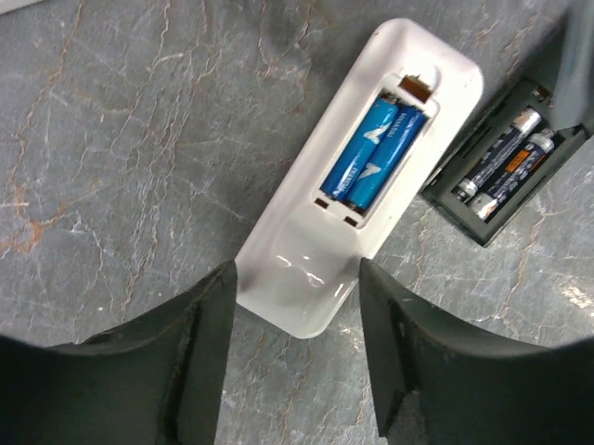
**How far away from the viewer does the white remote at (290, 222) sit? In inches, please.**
5.6 inches

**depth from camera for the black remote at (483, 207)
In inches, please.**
6.0 inches

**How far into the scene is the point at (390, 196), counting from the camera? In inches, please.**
5.5 inches

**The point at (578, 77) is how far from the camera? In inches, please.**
5.8 inches

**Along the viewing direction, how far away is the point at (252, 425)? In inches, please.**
7.0 inches

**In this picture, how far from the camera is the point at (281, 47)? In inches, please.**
6.0 inches

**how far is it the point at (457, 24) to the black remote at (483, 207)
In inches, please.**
3.1 inches

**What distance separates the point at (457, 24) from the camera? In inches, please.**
6.0 inches

